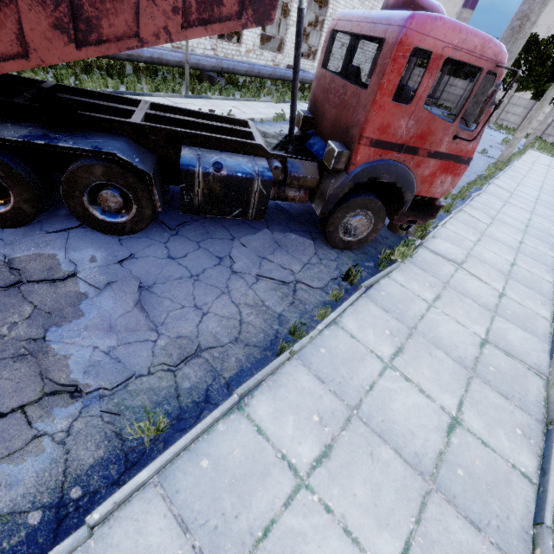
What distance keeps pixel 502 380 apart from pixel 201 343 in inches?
180

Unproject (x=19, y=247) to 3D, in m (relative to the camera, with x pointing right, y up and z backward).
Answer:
(-3.78, 0.44, -4.07)

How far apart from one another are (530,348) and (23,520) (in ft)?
23.1

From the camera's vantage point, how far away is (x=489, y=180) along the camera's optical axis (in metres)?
13.3

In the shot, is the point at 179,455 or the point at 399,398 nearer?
the point at 179,455

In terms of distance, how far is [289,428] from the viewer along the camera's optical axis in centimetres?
307

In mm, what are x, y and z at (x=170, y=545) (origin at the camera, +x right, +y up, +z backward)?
(-847, -2147, -2213)

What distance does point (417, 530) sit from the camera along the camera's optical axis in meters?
2.64

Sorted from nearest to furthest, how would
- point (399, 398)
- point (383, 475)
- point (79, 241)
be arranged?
point (383, 475) < point (399, 398) < point (79, 241)

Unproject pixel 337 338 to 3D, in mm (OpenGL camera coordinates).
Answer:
(904, -930, -4160)

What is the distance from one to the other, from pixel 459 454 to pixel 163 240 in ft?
17.3

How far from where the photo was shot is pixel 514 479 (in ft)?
10.5

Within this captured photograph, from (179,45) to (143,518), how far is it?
2245cm

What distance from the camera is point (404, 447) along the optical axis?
10.5 feet

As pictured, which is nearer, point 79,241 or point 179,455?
point 179,455

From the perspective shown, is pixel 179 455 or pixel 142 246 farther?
pixel 142 246

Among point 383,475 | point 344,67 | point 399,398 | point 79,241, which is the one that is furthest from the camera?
point 344,67

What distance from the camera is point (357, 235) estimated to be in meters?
5.64

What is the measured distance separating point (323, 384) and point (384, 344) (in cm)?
134

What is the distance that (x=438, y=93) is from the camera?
4225cm

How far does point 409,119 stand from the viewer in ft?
13.8

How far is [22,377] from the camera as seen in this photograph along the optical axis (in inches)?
112

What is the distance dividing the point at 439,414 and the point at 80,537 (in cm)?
390
